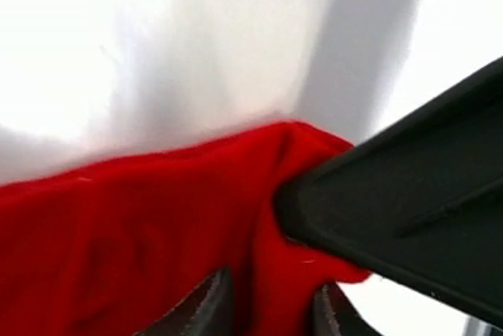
### Is the red sock @ 2,286 found on the right side of the jaws from the camera's view? True or false?
False.

